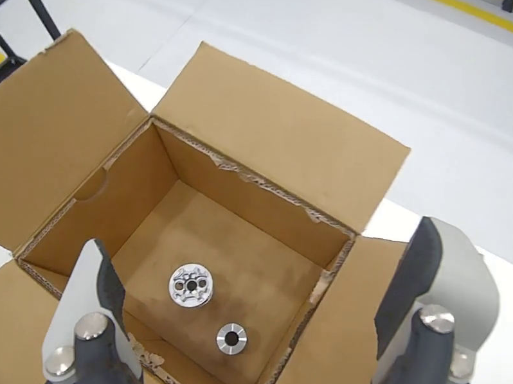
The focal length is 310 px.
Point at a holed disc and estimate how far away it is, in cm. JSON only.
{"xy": [188, 287], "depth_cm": 41.5}
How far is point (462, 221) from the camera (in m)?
1.215
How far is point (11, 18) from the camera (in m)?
1.559
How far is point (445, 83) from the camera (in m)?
1.513
